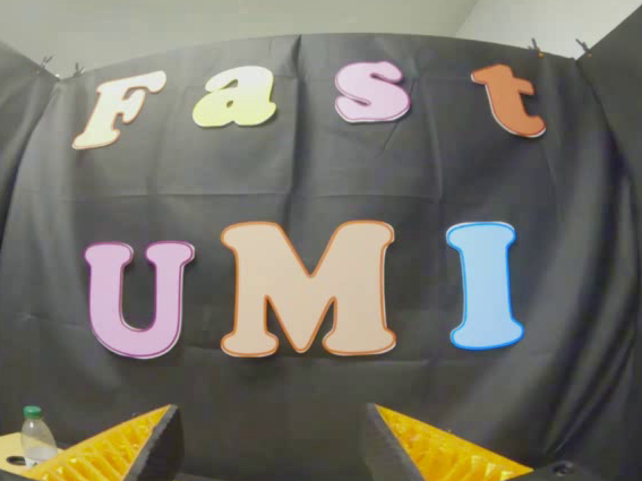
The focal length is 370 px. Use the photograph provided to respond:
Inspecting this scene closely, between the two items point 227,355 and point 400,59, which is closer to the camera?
point 227,355

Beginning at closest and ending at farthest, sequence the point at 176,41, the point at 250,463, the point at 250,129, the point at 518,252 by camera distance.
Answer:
the point at 250,463, the point at 518,252, the point at 250,129, the point at 176,41

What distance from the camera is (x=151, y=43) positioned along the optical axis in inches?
66.97

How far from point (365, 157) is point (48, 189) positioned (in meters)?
0.881

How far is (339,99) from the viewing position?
0.893 meters

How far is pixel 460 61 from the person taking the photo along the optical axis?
3.094 ft

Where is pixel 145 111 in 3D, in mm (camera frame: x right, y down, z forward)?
(-486, -432, 913)

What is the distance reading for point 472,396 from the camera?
2.181ft

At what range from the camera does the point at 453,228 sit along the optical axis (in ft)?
2.551

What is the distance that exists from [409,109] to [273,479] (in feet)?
3.439

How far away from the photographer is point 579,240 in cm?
75.5

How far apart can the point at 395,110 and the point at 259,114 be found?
34.2 centimetres

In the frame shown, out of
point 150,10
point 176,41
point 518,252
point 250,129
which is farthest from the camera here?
point 176,41

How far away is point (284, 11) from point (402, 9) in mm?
683

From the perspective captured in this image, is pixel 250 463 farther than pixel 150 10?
No

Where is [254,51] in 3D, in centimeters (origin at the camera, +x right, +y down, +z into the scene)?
(-18.3, -65.6, 96.8)

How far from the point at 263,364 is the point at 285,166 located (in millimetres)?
499

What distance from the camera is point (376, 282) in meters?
0.741

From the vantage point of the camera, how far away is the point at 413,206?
79.4 cm

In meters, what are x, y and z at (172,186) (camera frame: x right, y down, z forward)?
(-0.351, -0.154, 0.830)

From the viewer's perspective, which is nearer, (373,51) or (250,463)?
(250,463)

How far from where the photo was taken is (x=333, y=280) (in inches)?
29.33

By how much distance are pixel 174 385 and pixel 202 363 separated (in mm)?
89
